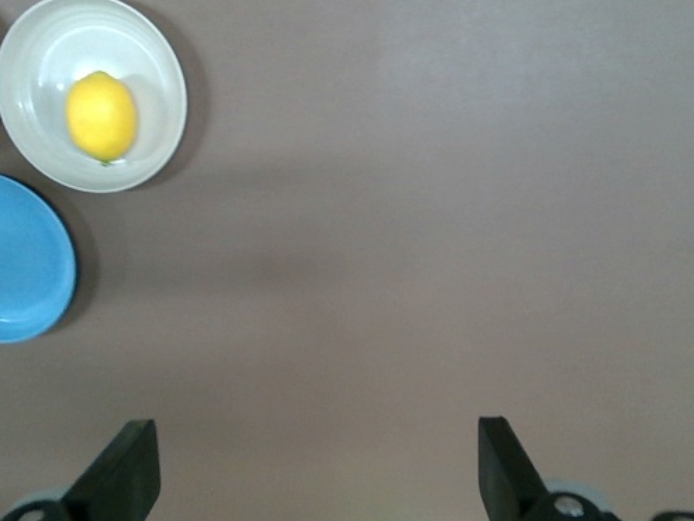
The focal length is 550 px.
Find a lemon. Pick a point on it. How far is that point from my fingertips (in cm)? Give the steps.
Where the fingertips would meet: at (319, 426), depth ≈ 16.4 cm
Lemon: at (100, 109), depth ≈ 51.5 cm
Ahead = object depth − fingertip depth = 51.5 − 16.4 = 35.1 cm
Right of the fingertips ≈ -23.1 cm
Down from the fingertips ≈ -17.2 cm
Total distance = √(ahead² + right² + down²) = √(35.1² + (-23.1)² + (-17.2)²) = 45.4 cm
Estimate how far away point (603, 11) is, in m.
0.524
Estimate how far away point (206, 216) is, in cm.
58.8
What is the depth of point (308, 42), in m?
0.548
